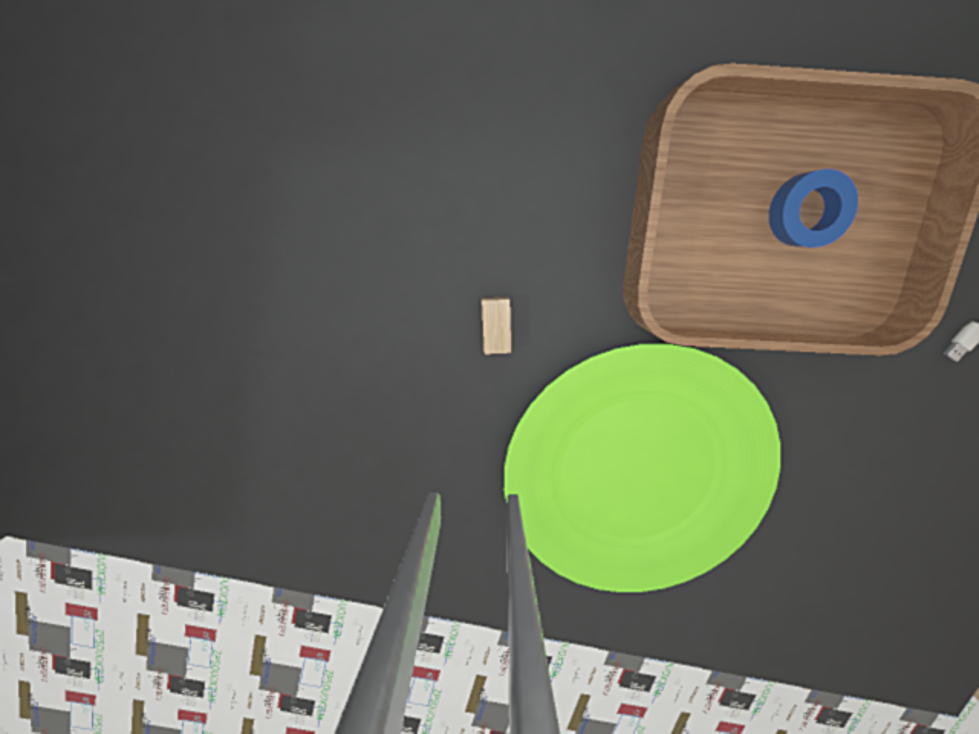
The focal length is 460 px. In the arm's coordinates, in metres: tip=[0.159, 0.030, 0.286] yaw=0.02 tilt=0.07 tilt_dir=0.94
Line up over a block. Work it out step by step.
Block: pixel (496, 324)
Going straight down, the gripper lands at: (478, 344)
Error right in the picture ≈ 0.014 m
Error up in the picture ≈ 0.021 m
Picture right, in the arm's axes = (cos(yaw), sin(yaw)) = (cos(0.02), sin(0.02)) = (1.000, 0.020)
Picture up, in the arm's axes = (-sin(yaw), cos(yaw)) = (-0.020, 1.000)
Move = error right * picture right + error up * picture up = 0.014 * (1.000, 0.020) + 0.021 * (-0.020, 1.000) = (0.014, 0.021) m
New position = tip + move = (0.159, 0.030) + (0.014, 0.021) = (0.173, 0.051) m
Length of the move = sqrt(0.014^2 + 0.021^2) = 0.025 m
Lined up before the move (within 0.02 m)? 0.025 >= 0.02, so no
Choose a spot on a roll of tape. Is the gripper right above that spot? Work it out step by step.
Roll of tape: pixel (832, 214)
Going straight down, the gripper lands at: (478, 344)
Error right in the picture ≈ 0.276 m
Error up in the picture ≈ 0.104 m
Picture right, in the arm's axes = (cos(yaw), sin(yaw)) = (cos(0.02), sin(0.02)) = (1.000, 0.020)
Picture up, in the arm's axes = (-sin(yaw), cos(yaw)) = (-0.020, 1.000)
Move = error right * picture right + error up * picture up = 0.276 * (1.000, 0.020) + 0.104 * (-0.020, 1.000) = (0.274, 0.110) m
New position = tip + move = (0.159, 0.030) + (0.274, 0.110) = (0.433, 0.140) m
Length of the move = sqrt(0.274^2 + 0.110^2) = 0.295 m
Lined up (within 0.02 m)? 0.295 >= 0.02, so no
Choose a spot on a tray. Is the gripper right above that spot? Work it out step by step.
Tray: pixel (738, 181)
Going straight down, the gripper lands at: (478, 344)
Error right in the picture ≈ 0.205 m
Error up in the picture ≈ 0.131 m
Picture right, in the arm's axes = (cos(yaw), sin(yaw)) = (cos(0.02), sin(0.02)) = (1.000, 0.020)
Picture up, in the arm's axes = (-sin(yaw), cos(yaw)) = (-0.020, 1.000)
Move = error right * picture right + error up * picture up = 0.205 * (1.000, 0.020) + 0.131 * (-0.020, 1.000) = (0.202, 0.135) m
New position = tip + move = (0.159, 0.030) + (0.202, 0.135) = (0.361, 0.165) m
Length of the move = sqrt(0.202^2 + 0.135^2) = 0.243 m
Lined up (within 0.02 m)? 0.243 >= 0.02, so no
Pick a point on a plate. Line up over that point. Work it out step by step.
Plate: pixel (643, 467)
Going straight down, the gripper lands at: (478, 344)
Error right in the picture ≈ 0.152 m
Error up in the picture ≈ -0.117 m
Picture right, in the arm's axes = (cos(yaw), sin(yaw)) = (cos(0.02), sin(0.02)) = (1.000, 0.020)
Picture up, in the arm's axes = (-sin(yaw), cos(yaw)) = (-0.020, 1.000)
Move = error right * picture right + error up * picture up = 0.152 * (1.000, 0.020) + (-0.117) * (-0.020, 1.000) = (0.154, -0.114) m
New position = tip + move = (0.159, 0.030) + (0.154, -0.114) = (0.313, -0.084) m
Length of the move = sqrt(0.154^2 + (-0.114)^2) = 0.192 m
Lined up before the move (within 0.02 m)? 0.192 >= 0.02, so no
